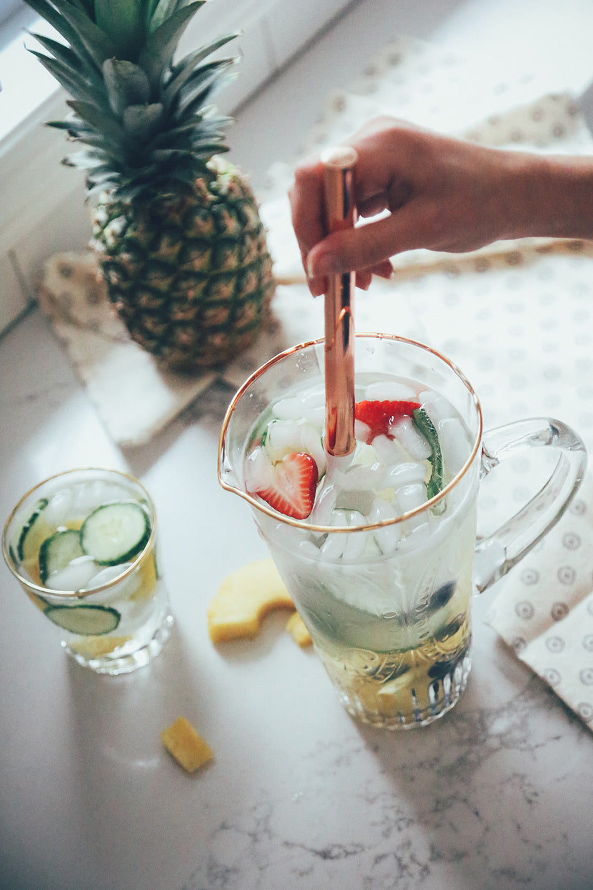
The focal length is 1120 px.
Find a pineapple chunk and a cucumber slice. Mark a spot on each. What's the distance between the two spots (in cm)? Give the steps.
Pineapple chunk: at (246, 600), depth ≈ 74.9 cm
Cucumber slice: at (435, 450), depth ≈ 59.5 cm
Offset in the image plane ≈ 14.7 cm
Depth offset = 74.9 - 59.5 = 15.4 cm
Total distance = sqrt(offset in the image plane^2 + depth offset^2) = sqrt(14.7^2 + 15.4^2) = 21.3 cm
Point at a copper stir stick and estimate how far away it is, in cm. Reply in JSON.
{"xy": [340, 309], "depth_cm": 53.9}
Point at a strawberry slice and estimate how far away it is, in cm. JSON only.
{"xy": [291, 485], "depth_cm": 58.9}
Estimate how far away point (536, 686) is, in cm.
69.9
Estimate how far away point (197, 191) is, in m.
0.805
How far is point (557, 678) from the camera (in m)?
0.684
